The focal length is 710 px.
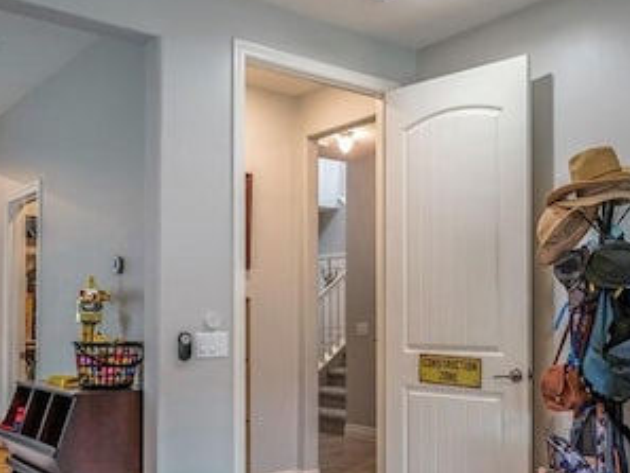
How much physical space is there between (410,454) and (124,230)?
1.97m

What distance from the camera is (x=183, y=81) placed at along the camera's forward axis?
11.0 ft

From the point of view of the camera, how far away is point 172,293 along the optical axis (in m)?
3.18

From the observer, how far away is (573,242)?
2.88 metres

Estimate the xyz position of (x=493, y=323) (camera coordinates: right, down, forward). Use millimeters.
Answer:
(873, 424, 3386)

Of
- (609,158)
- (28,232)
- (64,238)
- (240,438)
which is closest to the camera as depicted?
(609,158)

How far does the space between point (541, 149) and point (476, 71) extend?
0.51 m

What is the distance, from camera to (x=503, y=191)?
3.41 meters

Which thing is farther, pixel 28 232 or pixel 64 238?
pixel 28 232

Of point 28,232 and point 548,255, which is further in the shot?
point 28,232

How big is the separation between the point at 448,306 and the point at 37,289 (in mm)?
2978

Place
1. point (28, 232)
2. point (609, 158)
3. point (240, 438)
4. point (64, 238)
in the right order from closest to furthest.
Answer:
point (609, 158) → point (240, 438) → point (64, 238) → point (28, 232)

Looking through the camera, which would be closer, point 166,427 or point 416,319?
point 166,427

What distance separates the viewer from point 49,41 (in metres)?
4.48

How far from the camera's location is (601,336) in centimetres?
260

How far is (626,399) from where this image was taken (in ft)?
8.36

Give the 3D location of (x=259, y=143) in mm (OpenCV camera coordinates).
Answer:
(-367, -640, 5136)

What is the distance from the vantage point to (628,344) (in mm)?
2515

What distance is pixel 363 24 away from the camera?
3882 millimetres

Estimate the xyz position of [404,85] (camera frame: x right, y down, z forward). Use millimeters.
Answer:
(522, -856, 4145)

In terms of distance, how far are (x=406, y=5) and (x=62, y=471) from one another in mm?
2670

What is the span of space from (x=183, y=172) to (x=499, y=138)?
58.8 inches

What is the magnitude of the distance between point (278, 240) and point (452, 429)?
2100 millimetres
